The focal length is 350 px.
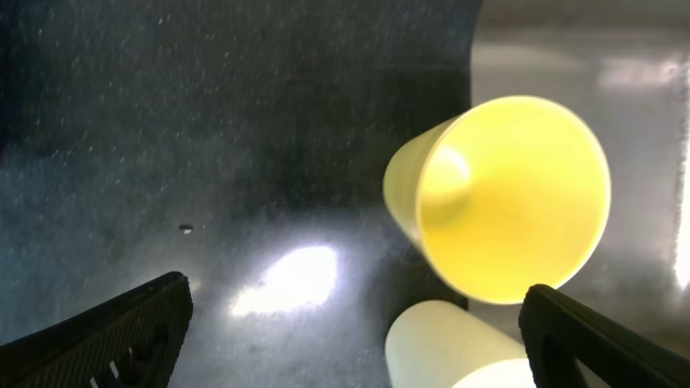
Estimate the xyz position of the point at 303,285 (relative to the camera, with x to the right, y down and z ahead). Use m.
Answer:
(-0.020, 0.054, 0.208)

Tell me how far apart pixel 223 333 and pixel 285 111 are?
0.133 meters

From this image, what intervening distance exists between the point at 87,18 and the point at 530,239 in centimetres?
24.7

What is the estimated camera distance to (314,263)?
208 millimetres

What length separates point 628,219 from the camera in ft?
0.781

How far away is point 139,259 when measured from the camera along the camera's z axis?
0.193 m

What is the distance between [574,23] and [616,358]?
237 millimetres

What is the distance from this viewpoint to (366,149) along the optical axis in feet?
0.683

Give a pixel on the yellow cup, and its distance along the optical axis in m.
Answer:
[507, 199], 0.180 m

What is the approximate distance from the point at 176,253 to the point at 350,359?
0.122 m

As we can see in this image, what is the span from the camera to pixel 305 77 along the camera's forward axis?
0.200 meters

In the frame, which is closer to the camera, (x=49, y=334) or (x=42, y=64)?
(x=49, y=334)

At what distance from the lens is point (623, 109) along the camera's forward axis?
0.764 feet

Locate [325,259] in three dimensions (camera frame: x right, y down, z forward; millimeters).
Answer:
(-7, 38, 209)

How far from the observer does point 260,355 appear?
206 millimetres

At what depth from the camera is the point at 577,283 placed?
235 mm

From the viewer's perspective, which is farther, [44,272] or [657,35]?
[657,35]

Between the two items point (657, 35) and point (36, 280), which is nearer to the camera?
point (36, 280)
